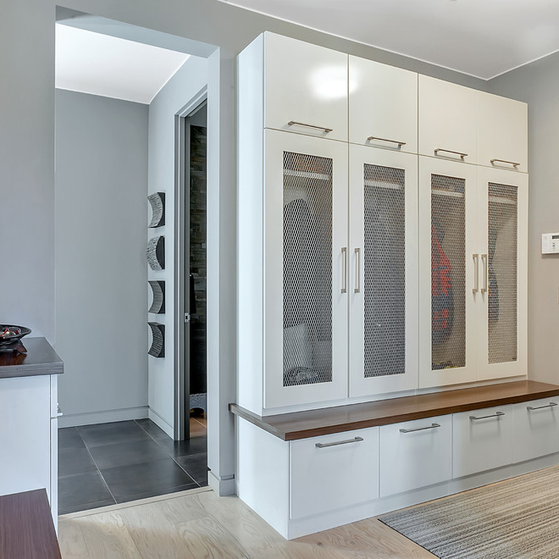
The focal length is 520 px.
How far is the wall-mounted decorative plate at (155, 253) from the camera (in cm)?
388.1
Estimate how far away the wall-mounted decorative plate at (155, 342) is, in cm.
390.6
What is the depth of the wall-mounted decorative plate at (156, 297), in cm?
393.4
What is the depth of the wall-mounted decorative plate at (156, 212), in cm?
390.2
